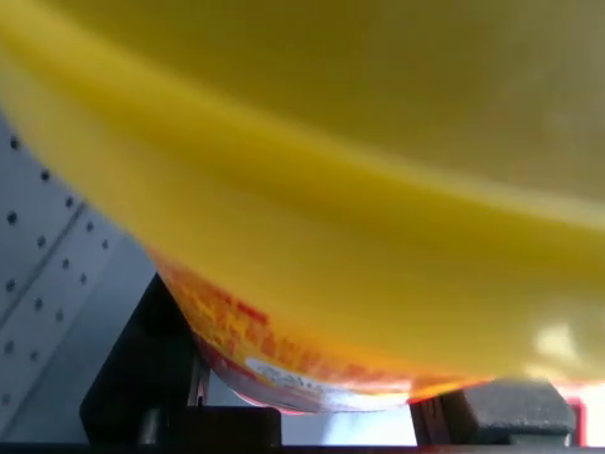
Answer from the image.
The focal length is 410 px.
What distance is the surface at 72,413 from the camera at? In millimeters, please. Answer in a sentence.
From where the picture was taken, the surface at 72,413 is about 206 mm away.
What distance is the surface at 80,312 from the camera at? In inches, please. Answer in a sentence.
The surface at 80,312 lies at roughly 8.9 in from the camera.
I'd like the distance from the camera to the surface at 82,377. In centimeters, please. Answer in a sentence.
Looking through the camera, the surface at 82,377 is about 21.4 cm away.
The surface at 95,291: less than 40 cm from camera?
yes
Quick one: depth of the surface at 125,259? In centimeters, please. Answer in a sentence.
In camera coordinates, the surface at 125,259 has a depth of 24.9 cm.
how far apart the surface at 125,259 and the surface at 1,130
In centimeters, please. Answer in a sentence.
The distance of the surface at 125,259 from the surface at 1,130 is about 11.7 cm.
